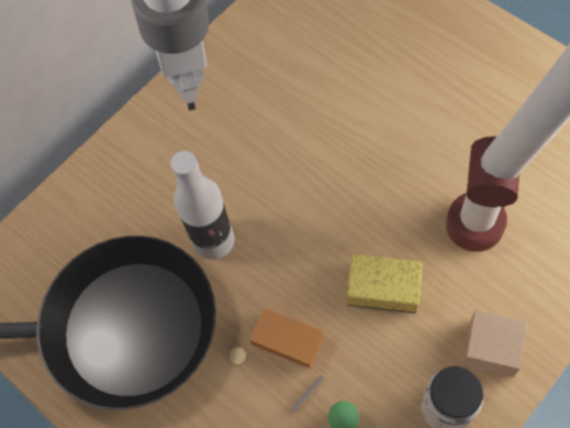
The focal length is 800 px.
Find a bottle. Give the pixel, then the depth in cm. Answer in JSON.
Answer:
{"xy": [201, 208], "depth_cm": 98.9}

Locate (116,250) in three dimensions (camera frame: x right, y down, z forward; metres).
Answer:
(-0.234, 0.051, 1.109)

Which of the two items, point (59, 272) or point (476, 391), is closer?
point (476, 391)

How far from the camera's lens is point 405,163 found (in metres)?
1.168

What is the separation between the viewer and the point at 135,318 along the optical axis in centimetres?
109.1

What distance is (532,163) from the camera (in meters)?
1.154

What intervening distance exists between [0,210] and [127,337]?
13.24 inches

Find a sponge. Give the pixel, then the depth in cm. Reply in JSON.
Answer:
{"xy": [384, 284], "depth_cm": 105.1}

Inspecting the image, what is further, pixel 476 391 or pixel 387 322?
pixel 387 322

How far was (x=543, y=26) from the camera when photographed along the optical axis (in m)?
2.390

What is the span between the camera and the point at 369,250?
1114 millimetres

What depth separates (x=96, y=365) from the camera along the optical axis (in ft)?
3.500

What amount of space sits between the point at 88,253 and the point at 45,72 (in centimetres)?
27.1

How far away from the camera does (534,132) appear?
0.837 metres

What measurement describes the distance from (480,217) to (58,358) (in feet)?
1.923

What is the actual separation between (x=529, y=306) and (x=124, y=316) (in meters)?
0.549

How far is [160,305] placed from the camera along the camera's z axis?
1.097m

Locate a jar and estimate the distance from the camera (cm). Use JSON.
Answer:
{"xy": [453, 399], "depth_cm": 92.2}

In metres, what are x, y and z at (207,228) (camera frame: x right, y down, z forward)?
(-0.101, 0.019, 1.029)
